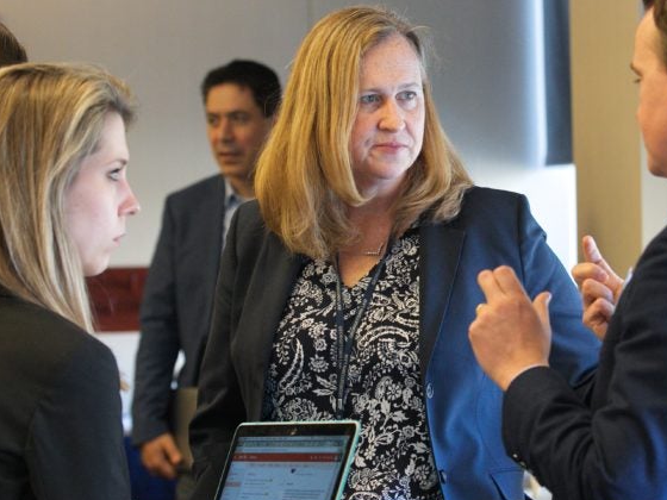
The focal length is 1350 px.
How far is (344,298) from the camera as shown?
216 centimetres

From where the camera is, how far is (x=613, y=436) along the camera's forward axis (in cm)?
139

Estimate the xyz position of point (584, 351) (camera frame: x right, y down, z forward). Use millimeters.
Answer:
(398, 162, 2130)

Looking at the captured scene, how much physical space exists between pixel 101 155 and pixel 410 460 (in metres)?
0.76

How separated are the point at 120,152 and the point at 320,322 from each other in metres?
0.66

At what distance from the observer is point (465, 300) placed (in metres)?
2.09

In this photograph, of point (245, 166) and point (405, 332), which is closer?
point (405, 332)

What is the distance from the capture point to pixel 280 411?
212 centimetres

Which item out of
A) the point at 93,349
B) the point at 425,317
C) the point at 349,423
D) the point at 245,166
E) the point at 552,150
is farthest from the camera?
the point at 552,150

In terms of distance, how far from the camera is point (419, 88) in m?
2.26

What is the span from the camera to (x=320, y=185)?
2240mm

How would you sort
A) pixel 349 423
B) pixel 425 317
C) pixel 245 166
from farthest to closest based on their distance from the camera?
pixel 245 166
pixel 425 317
pixel 349 423

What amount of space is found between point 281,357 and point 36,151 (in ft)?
2.47

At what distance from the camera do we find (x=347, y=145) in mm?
2192

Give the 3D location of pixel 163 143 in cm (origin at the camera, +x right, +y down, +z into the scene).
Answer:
(-66, -42, 526)

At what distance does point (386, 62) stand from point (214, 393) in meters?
0.62

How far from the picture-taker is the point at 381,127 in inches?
86.6

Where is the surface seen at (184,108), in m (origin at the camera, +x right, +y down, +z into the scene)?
(-0.58, -0.55, 5.24)

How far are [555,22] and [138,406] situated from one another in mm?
2145

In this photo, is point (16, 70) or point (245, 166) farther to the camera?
point (245, 166)

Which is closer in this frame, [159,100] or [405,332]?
[405,332]

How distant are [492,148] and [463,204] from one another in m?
3.14

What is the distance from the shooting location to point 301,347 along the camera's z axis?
6.95 ft
